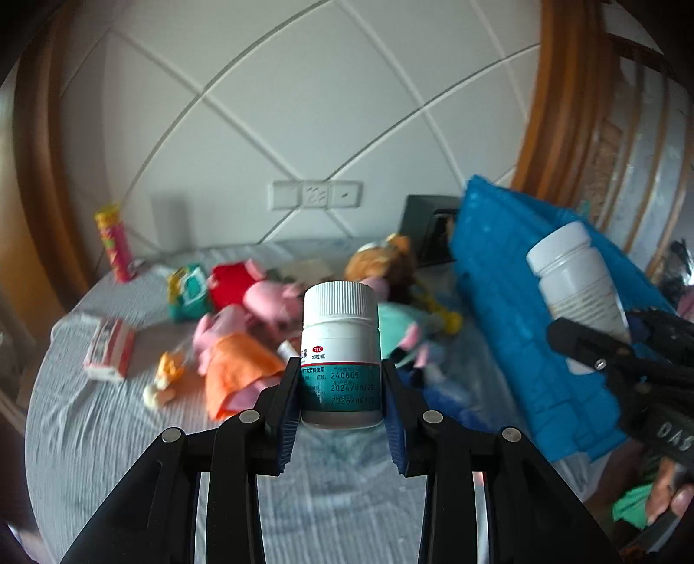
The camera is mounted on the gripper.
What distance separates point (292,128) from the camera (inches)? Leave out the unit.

21.6

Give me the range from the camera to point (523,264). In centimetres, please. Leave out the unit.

37.4

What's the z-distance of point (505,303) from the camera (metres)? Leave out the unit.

0.426

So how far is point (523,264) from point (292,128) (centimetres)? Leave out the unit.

57.9

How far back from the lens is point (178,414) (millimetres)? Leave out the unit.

328

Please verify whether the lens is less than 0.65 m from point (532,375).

Yes

